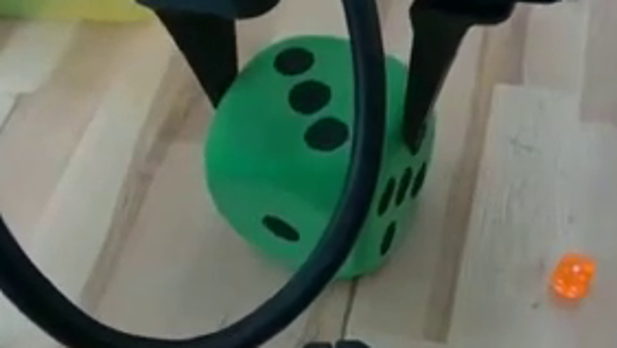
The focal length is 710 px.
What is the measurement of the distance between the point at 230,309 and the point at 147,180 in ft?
0.309

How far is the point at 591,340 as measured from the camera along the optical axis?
0.969 feet

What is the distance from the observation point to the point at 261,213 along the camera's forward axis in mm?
291

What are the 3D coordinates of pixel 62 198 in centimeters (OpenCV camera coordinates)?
(-13.3, 1.3, 37.6)

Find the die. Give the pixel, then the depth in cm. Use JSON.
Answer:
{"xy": [318, 149], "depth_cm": 27.4}

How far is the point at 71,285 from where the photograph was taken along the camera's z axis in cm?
34.2

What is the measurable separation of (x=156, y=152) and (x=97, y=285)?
0.084 m

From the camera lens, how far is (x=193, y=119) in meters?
0.400

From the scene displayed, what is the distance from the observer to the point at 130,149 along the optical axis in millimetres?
392

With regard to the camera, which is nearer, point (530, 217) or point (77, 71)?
point (530, 217)

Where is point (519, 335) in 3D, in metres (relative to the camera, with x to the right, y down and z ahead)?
(0.089, 0.069, 0.300)

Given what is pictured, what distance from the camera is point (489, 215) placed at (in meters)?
0.339

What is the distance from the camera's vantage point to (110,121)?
406 mm

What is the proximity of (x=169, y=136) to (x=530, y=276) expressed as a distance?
203mm

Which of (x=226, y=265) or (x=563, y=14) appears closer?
(x=226, y=265)

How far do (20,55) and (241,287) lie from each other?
0.234 m

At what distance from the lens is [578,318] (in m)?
0.302

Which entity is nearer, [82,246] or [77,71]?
[82,246]
